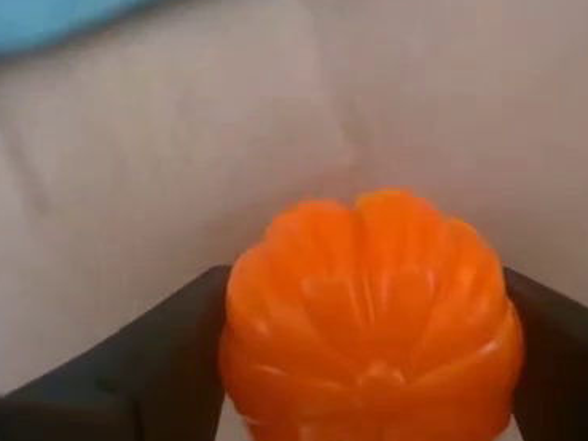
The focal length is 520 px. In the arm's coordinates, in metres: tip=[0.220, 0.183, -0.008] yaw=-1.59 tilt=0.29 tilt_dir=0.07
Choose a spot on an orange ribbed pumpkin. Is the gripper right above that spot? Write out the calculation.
Orange ribbed pumpkin: pixel (372, 335)
Where the gripper would land: (372, 289)
Error right in the picture ~ -0.003 m
Error up in the picture ~ 0.002 m
Picture right, in the arm's axes = (cos(yaw), sin(yaw)) = (cos(-1.59), sin(-1.59)) = (-0.019, -1.000)
Picture up, in the arm's axes = (-sin(yaw), cos(yaw)) = (1.000, -0.019)
Move = error right * picture right + error up * picture up = -0.003 * (-0.019, -1.000) + 0.002 * (1.000, -0.019) = (0.002, 0.003) m
Goal = tip + move = (0.220, 0.183) + (0.002, 0.003) = (0.222, 0.186) m
Length of the move = sqrt(0.002**2 + 0.003**2) = 0.004 m
Lined up (within 0.02 m)? 0.004 < 0.02, so yes
